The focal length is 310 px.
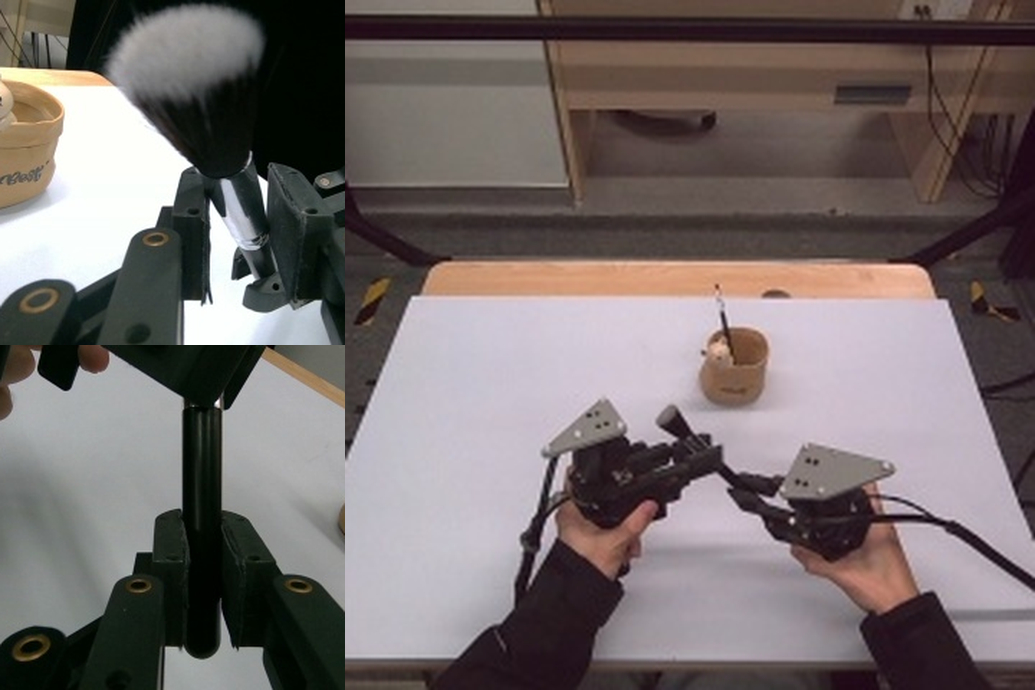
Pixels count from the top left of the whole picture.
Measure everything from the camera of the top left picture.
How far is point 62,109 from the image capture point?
0.257 m

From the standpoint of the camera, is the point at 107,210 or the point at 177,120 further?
the point at 107,210

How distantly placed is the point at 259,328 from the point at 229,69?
0.238 meters

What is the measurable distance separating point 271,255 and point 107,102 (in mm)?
412

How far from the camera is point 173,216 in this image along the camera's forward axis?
0.080m

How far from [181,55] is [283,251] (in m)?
0.061

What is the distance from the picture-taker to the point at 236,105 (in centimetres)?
7.4

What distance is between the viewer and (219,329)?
0.765 feet

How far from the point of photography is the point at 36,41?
1.623 meters

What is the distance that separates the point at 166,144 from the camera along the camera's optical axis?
448 mm

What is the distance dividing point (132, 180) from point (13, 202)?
12.5 cm

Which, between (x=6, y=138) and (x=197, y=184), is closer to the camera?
(x=197, y=184)

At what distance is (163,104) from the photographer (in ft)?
0.242

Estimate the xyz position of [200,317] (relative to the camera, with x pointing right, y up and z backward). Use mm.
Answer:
(22, -111, -237)

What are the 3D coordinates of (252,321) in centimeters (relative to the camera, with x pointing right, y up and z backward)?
(6.6, -12.2, -24.9)

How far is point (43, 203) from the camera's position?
10.90 inches

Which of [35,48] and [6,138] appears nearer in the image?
[6,138]

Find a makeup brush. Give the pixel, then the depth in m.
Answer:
(219, 130), 0.076 m
